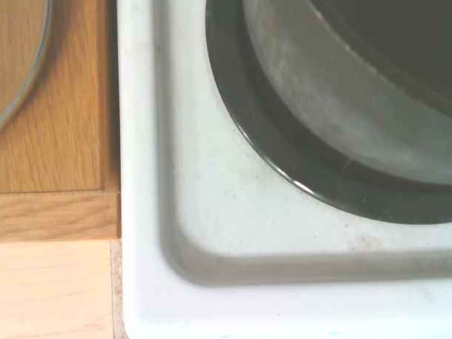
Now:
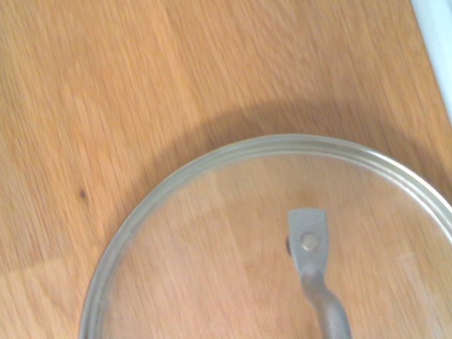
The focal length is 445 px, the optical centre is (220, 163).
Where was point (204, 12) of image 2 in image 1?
out of view
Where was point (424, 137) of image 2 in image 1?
out of view
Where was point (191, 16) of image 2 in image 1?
out of view
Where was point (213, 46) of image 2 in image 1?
out of view
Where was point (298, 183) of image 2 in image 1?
out of view
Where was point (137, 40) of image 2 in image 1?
out of view
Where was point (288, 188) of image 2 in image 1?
out of view
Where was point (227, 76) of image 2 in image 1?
out of view
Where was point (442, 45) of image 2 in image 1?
out of view
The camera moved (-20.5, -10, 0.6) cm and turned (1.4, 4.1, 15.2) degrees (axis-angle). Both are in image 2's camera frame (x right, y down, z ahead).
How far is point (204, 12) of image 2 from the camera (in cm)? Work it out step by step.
In image 1: out of view, so can't triangulate
Depth by eye ≈ 18.7 cm
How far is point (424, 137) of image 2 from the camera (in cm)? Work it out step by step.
In image 1: out of view, so can't triangulate
Depth by eye ≈ 19.0 cm
